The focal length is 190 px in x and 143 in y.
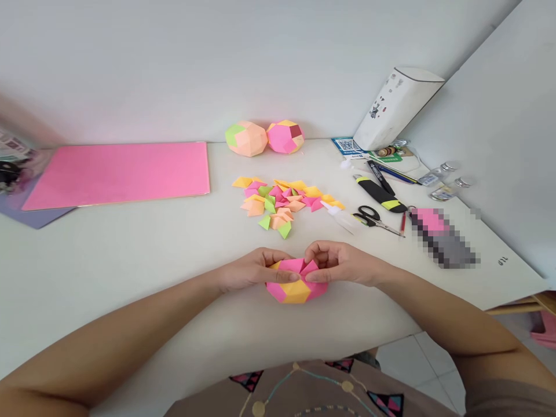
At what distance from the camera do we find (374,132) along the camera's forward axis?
455 mm

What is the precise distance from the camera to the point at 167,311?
0.229 metres

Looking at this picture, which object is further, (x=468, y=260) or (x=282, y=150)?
(x=282, y=150)

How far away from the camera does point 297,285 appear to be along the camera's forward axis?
0.236 m

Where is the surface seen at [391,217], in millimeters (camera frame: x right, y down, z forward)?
(245, 24, 380)

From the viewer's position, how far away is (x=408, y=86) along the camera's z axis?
34.3cm

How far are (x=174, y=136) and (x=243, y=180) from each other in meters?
0.242

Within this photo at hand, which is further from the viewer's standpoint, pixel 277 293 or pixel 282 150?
pixel 282 150

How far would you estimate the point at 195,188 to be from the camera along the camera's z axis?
0.403 metres

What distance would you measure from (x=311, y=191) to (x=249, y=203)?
137 millimetres

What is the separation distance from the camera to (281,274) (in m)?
0.233

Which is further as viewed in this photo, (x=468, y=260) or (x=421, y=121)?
(x=421, y=121)

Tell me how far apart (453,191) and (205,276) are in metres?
0.551

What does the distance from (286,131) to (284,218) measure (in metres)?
0.257

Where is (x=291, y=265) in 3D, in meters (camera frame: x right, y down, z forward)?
(0.020, 0.103, 0.250)

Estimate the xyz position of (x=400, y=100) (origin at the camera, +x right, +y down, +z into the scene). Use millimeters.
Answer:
(253, -296, 367)

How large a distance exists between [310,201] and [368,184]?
0.542 feet

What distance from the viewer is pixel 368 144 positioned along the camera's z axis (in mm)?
490

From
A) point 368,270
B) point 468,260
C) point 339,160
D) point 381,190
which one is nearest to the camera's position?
point 368,270

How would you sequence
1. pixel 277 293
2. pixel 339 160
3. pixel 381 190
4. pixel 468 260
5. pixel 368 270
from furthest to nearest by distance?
pixel 339 160
pixel 381 190
pixel 468 260
pixel 277 293
pixel 368 270

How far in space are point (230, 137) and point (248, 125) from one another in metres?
0.050

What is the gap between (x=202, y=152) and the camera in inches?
18.12

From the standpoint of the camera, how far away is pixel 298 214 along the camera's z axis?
0.374 metres
